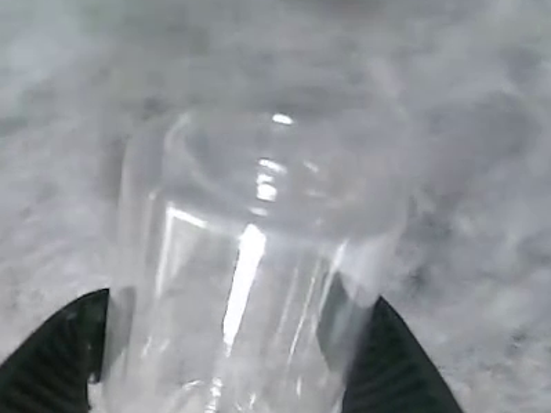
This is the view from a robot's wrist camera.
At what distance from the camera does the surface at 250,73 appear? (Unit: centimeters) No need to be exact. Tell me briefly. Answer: The range from the camera to the surface at 250,73 is 12 cm.
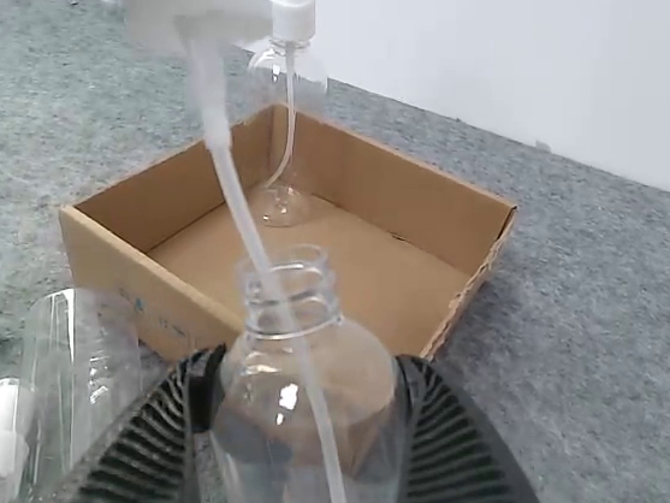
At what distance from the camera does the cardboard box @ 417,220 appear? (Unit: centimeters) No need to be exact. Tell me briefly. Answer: The range from the camera to the cardboard box @ 417,220 is 31 cm.
